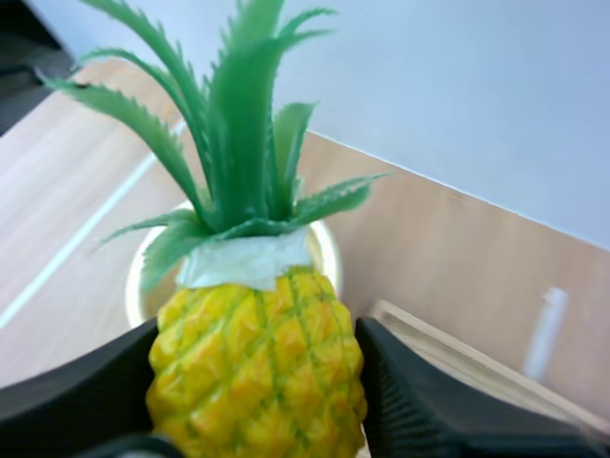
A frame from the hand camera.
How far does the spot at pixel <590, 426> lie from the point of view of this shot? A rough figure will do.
From the viewpoint of this photo, the spot at pixel <590, 426> is 256 mm away.

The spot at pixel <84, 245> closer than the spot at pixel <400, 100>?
no

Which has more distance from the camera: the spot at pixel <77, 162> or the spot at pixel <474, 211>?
Ranking the spot at pixel <474, 211> and the spot at pixel <77, 162> by depth, the farther comes out as the spot at pixel <77, 162>.

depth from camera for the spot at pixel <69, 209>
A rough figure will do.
Looking through the camera, the spot at pixel <69, 209> is about 426 mm away.

